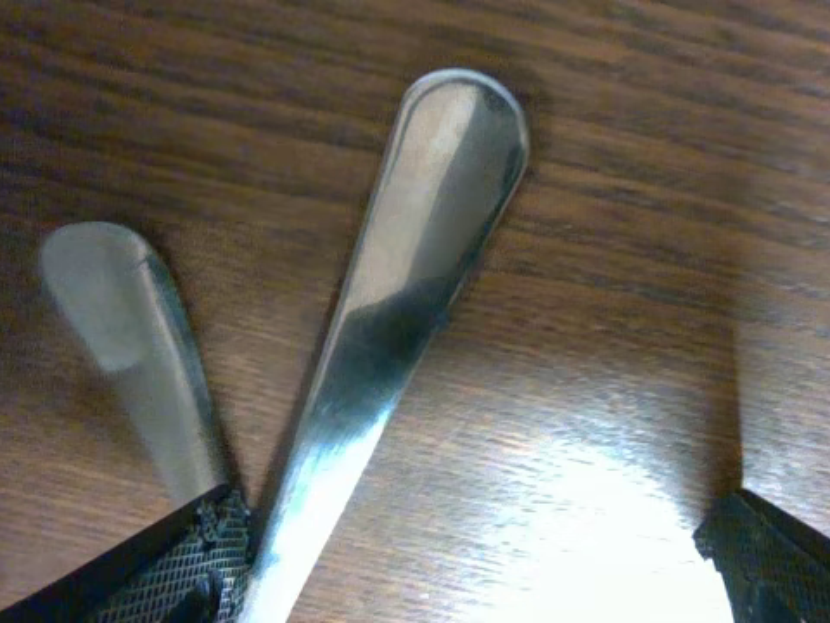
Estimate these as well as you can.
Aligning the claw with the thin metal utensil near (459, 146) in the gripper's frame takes 0.3 centimeters left and 6.0 centimeters up.
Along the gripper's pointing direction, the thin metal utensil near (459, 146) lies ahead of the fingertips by 0.7 centimeters.
